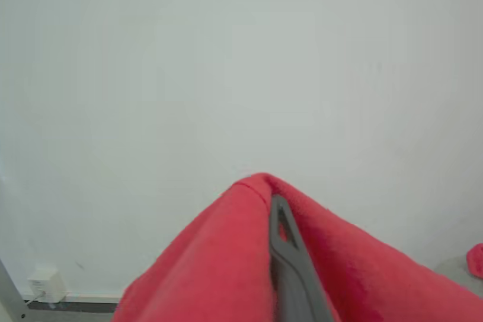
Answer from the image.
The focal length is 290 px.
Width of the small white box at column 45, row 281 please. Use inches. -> 3.7 inches
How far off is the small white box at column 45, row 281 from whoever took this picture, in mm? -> 861 millimetres
